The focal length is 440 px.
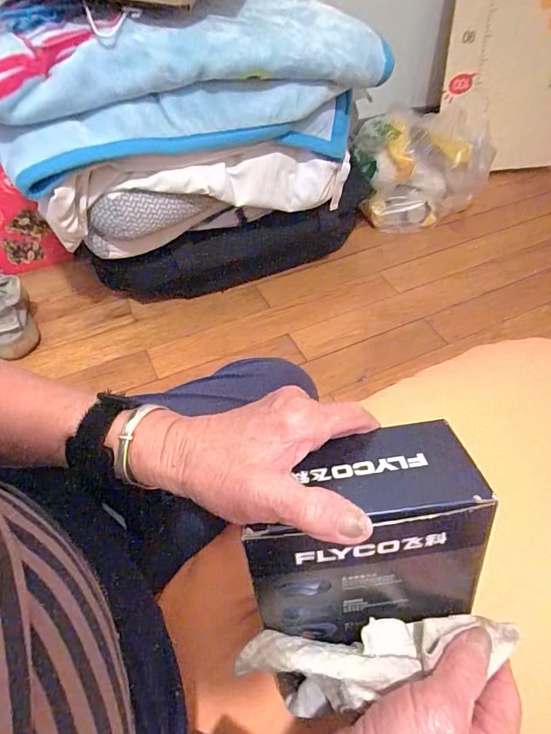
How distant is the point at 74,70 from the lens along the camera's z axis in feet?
2.040

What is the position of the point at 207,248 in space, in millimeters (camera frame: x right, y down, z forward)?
(-154, -269, 987)

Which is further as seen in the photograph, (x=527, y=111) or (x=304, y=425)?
(x=527, y=111)

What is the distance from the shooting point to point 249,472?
0.232 m

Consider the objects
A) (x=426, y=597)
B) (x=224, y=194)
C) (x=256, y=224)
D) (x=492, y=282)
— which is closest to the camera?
(x=426, y=597)

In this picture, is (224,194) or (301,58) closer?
(301,58)

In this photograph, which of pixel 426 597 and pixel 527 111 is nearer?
pixel 426 597

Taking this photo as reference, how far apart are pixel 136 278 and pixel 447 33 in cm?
104.6

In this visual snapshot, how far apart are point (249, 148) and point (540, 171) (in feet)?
3.483

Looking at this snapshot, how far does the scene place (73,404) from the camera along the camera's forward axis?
0.277m

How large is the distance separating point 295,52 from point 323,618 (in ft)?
2.535

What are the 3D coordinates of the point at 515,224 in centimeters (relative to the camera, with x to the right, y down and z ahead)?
(66.0, -39.3, 120.2)

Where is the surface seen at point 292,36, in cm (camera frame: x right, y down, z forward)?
(2.6, -52.2, 68.8)

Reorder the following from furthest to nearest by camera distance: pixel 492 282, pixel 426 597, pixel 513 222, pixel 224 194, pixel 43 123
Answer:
pixel 513 222
pixel 492 282
pixel 224 194
pixel 43 123
pixel 426 597

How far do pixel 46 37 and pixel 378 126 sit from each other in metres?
0.768

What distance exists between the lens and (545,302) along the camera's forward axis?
3.367 ft

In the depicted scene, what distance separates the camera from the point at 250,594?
388 millimetres

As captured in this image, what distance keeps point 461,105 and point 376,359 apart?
67.6 cm

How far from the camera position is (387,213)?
3.824ft

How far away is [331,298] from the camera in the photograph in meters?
1.034

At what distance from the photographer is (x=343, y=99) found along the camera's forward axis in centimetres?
80.1

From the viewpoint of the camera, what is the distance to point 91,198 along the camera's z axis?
0.730 m

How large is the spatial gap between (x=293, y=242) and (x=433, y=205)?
0.432 m
